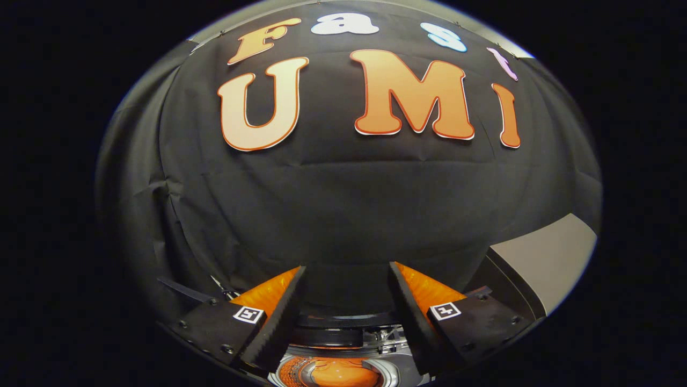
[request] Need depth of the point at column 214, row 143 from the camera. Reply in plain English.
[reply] The range from the camera to the point at column 214, row 143 is 458 mm.
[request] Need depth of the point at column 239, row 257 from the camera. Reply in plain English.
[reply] The range from the camera to the point at column 239, row 257 is 650 mm.
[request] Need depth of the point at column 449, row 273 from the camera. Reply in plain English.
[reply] The range from the camera to the point at column 449, row 273 is 638 mm.
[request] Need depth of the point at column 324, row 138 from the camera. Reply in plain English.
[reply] The range from the camera to the point at column 324, row 138 is 447 mm.
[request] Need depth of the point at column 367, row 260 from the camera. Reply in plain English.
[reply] The range from the camera to the point at column 367, row 260 is 600 mm.
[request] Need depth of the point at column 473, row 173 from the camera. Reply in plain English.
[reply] The range from the camera to the point at column 473, row 173 is 469 mm.
